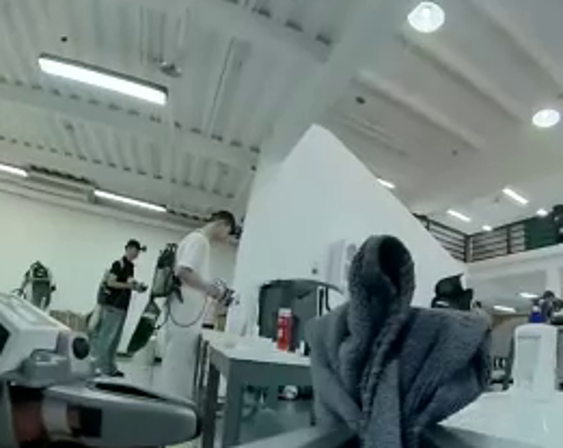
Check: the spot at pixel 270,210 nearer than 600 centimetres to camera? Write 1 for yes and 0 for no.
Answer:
1
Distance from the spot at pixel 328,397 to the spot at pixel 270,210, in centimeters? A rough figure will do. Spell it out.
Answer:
three hundred seventy-one centimetres
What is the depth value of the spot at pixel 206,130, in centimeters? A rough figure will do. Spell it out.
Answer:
three hundred ninety-two centimetres
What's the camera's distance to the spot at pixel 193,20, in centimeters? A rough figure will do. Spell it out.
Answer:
two hundred forty-six centimetres
